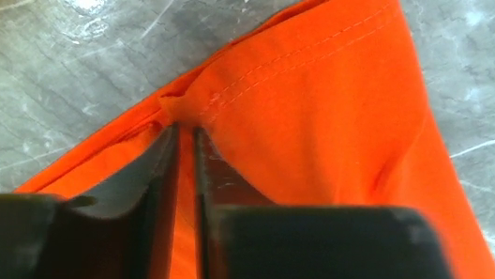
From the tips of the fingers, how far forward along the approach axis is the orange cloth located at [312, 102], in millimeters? 13 mm more.
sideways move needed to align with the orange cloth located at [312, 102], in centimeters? I'd say 5.3 cm to the right.
